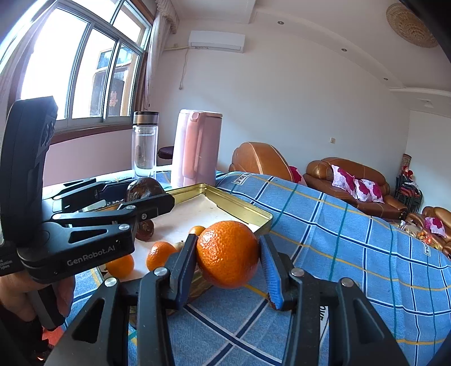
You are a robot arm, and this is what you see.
From the image, the width of the orange at x=227, y=248 is estimated at 3.8cm.
The dark fruit at x=146, y=228 lies at roughly 25.3cm from the camera.
The photo places the orange at x=227, y=248 at a depth of 9.5cm.
